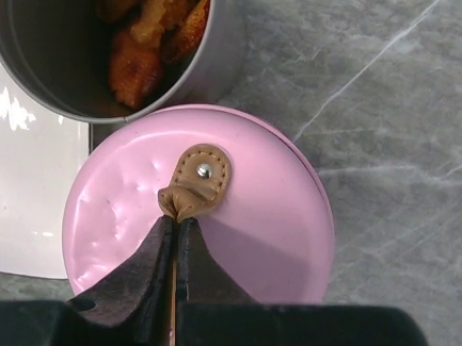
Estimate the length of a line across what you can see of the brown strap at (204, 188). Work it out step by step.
Actual size ≈ 1.9 cm
Edge pixels: (175, 170), (221, 199)
Apparent size = sqrt((221 - 175)^2 + (199 - 170)^2) = 54 px
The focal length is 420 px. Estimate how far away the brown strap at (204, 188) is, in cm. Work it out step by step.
Distance from the camera = focal length * actual size / apparent size = 420 * 1.9 / 54 = 14.8 cm
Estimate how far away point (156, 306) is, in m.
0.073
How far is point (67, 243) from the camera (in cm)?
16.7
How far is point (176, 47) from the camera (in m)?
0.282
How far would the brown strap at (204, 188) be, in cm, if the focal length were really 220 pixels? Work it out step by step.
Distance from the camera = focal length * actual size / apparent size = 220 * 1.9 / 54 = 7.7 cm
